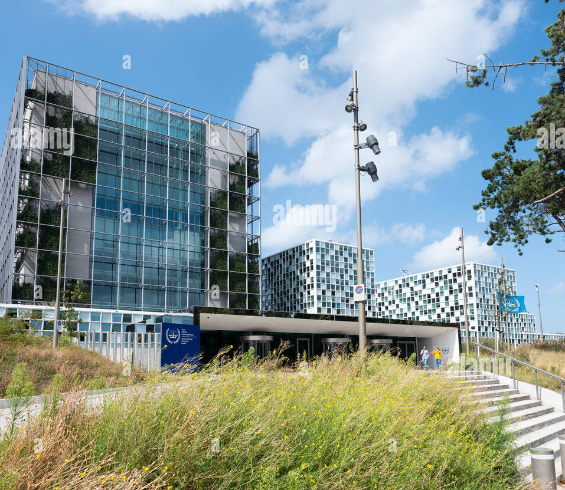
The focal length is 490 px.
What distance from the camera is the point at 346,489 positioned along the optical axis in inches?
184

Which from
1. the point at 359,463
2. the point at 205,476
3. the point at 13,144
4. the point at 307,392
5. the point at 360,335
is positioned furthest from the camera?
the point at 13,144

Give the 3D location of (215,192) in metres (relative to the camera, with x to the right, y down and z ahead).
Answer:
(-7.14, -5.65, 52.65)

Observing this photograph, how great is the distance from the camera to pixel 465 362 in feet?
64.6

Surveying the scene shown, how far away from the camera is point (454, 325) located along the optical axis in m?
26.5

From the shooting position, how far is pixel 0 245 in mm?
54152

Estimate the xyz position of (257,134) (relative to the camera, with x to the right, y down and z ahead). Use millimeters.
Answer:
(-2936, -12934, 57101)

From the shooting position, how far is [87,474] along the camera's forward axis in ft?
12.4

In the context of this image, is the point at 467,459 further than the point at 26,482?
Yes

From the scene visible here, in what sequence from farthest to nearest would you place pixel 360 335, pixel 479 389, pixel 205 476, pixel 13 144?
pixel 13 144 → pixel 479 389 → pixel 360 335 → pixel 205 476

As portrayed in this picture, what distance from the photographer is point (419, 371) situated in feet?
30.1

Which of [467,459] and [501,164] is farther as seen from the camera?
[501,164]

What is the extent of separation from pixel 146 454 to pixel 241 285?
155 feet

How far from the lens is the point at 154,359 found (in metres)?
14.5

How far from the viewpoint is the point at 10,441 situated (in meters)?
4.08

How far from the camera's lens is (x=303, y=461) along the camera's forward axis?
4.86 m

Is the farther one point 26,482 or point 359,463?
point 359,463

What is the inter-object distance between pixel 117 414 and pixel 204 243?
46.5 meters

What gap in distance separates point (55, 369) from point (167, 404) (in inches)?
329

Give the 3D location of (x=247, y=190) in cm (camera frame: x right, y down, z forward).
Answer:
(-400, -620, 5567)

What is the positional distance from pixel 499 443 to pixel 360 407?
222 cm

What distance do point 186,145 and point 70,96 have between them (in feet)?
38.3

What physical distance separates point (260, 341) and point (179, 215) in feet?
96.3
